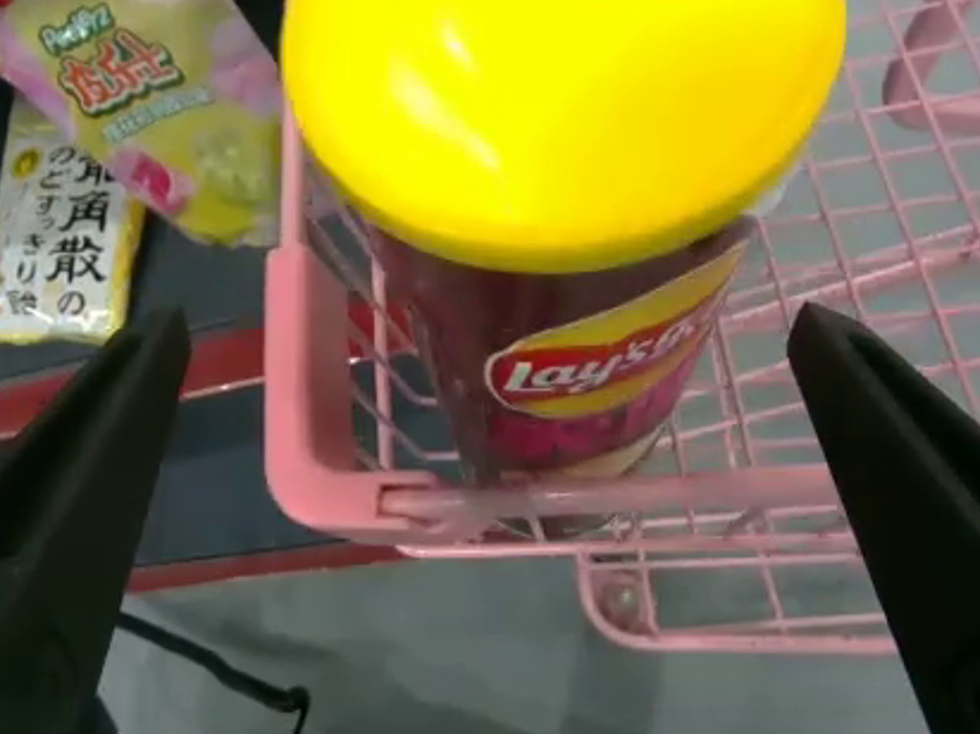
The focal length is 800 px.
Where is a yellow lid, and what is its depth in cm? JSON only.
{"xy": [556, 82], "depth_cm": 8.8}
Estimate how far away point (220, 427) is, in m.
0.925
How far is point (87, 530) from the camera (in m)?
0.087
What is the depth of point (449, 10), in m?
0.092
